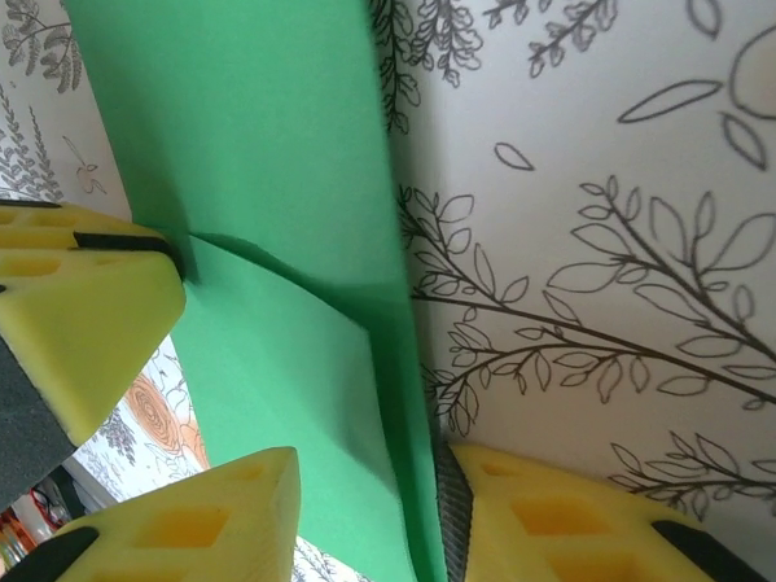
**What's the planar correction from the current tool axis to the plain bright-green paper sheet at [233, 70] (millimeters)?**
Move 24 mm left and 67 mm up.

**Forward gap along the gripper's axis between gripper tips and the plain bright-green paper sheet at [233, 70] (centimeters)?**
2.4 cm.

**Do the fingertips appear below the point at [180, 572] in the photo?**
No.

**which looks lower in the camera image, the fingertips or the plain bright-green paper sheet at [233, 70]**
The fingertips are lower in the camera image.

